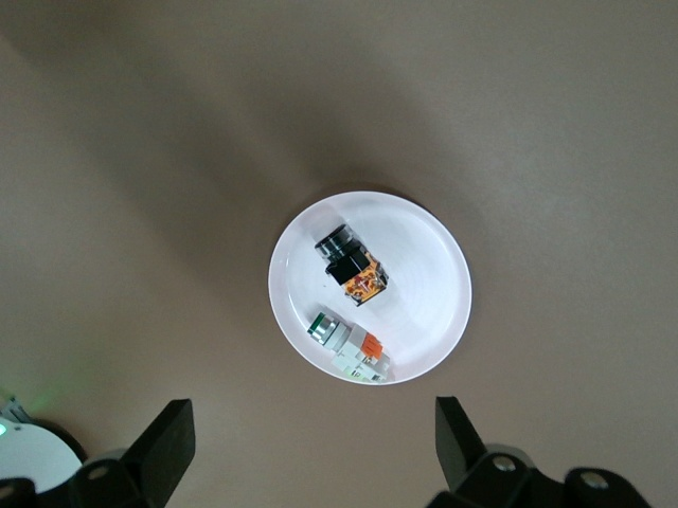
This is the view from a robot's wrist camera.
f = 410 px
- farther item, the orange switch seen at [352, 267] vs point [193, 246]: point [193, 246]
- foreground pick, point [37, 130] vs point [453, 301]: point [453, 301]
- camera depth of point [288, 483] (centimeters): 47.3
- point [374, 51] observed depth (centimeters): 33.1
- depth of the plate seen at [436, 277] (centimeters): 36.4
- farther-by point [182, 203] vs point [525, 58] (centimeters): 9.8
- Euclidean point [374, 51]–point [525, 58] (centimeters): 11.7
